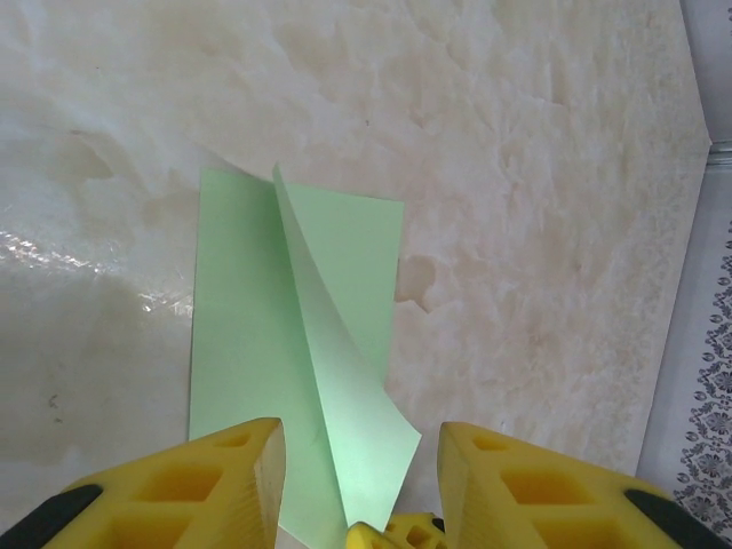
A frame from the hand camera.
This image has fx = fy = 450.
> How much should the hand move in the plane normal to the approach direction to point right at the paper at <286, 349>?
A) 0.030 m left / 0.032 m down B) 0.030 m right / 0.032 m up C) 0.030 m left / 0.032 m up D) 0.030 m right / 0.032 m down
A)
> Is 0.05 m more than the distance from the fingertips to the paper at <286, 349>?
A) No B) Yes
A)
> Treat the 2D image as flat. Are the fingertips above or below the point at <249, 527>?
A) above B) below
A)
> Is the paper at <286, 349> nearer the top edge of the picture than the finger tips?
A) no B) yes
B)
